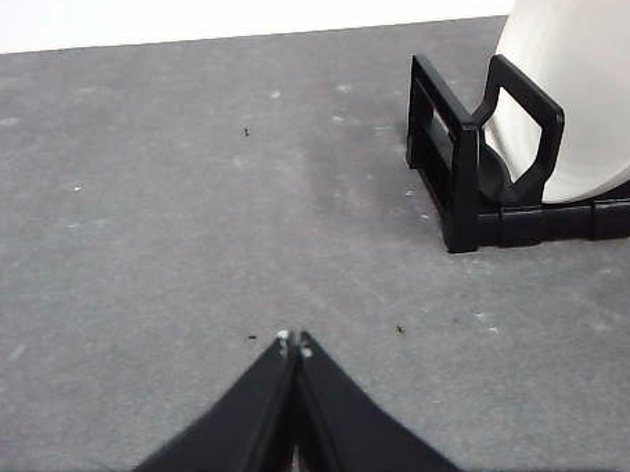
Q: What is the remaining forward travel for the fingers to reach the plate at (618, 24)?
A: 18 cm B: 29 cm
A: B
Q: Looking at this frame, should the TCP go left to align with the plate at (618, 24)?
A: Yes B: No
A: B
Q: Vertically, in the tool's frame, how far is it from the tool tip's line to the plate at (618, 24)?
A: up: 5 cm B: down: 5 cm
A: A
